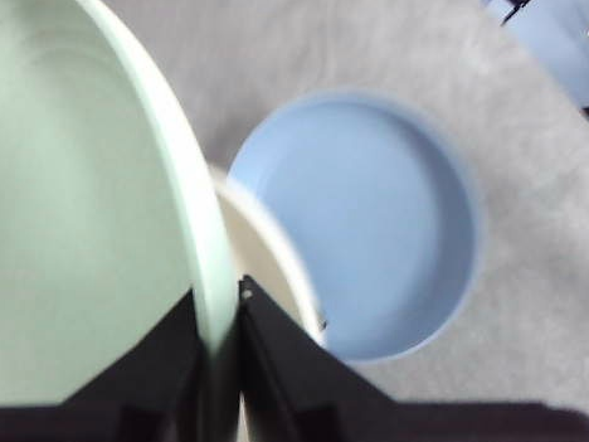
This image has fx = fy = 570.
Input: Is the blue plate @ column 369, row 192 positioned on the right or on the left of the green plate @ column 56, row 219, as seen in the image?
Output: right
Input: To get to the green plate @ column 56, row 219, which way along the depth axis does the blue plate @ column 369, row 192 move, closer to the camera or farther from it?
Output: closer
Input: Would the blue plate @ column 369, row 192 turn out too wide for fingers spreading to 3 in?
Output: yes
